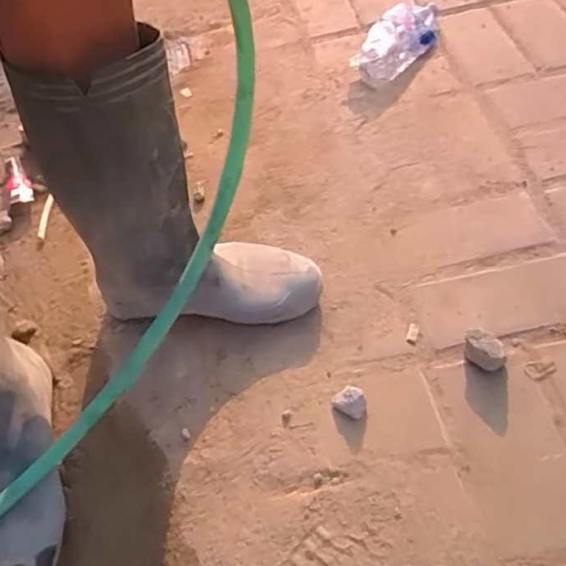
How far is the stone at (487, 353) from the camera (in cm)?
64.8
